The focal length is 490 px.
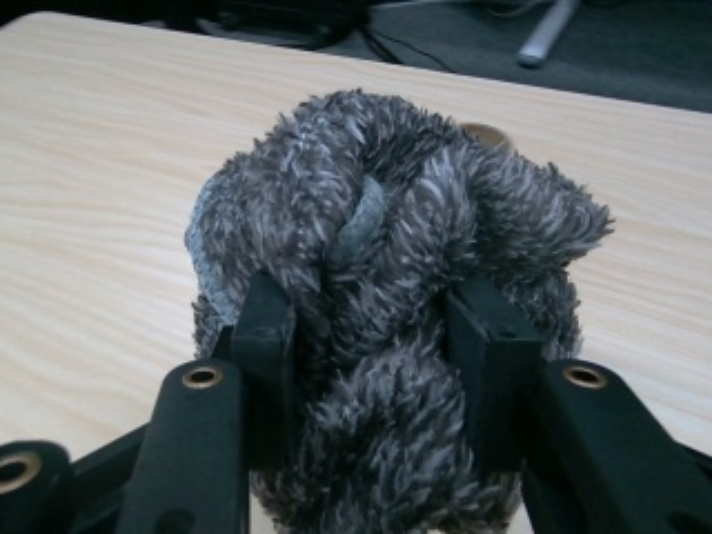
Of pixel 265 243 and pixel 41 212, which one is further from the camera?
pixel 41 212

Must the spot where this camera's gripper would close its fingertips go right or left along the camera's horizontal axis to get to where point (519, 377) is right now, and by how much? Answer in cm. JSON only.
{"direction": "right", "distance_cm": 2.4}

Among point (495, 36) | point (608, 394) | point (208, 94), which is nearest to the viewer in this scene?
point (608, 394)

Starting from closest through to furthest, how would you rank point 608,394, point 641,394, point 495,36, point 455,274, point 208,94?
point 608,394 < point 455,274 < point 641,394 < point 208,94 < point 495,36

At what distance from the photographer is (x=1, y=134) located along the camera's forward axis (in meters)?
0.387

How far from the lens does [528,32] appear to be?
166.4 cm

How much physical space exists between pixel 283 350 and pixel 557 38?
1.859m

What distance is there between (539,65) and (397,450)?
1.696 meters

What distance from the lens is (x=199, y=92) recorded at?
0.409 m

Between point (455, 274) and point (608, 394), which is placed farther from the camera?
point (455, 274)

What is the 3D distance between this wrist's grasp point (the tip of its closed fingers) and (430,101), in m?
0.303

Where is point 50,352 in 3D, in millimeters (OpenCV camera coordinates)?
(-166, 47, 251)

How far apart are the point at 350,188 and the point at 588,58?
1.749 metres

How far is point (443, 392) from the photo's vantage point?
0.272 ft

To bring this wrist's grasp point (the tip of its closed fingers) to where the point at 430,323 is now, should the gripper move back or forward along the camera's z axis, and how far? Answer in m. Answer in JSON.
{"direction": "back", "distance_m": 0.022}

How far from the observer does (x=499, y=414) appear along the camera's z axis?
0.252 ft

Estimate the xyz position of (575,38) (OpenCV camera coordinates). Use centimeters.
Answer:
(71.7, -74.9, 163.1)

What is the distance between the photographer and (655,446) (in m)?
0.058

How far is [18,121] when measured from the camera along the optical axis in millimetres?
398

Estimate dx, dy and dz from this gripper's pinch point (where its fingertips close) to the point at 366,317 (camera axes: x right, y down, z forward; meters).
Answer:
(0.001, 0.002, -0.026)

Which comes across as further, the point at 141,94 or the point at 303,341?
the point at 141,94

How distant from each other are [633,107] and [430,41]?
146.1 cm

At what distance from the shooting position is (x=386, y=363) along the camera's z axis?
0.085 m

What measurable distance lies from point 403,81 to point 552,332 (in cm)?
33.5

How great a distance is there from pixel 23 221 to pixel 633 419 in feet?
1.217

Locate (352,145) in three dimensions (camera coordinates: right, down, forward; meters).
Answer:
(-0.001, -0.024, 0.095)

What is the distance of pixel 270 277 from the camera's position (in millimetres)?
90
